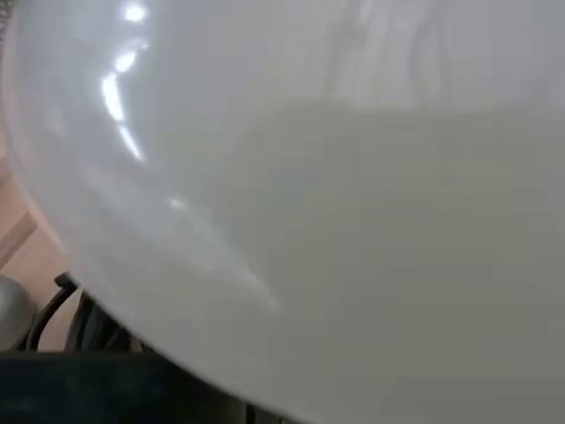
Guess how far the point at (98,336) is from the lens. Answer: 16.7 cm
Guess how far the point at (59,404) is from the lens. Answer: 3.7 cm
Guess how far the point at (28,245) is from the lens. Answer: 22.1 cm
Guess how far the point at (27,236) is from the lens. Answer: 22.5 cm
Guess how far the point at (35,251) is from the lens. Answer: 21.8 cm
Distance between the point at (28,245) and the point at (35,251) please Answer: 0.7 cm
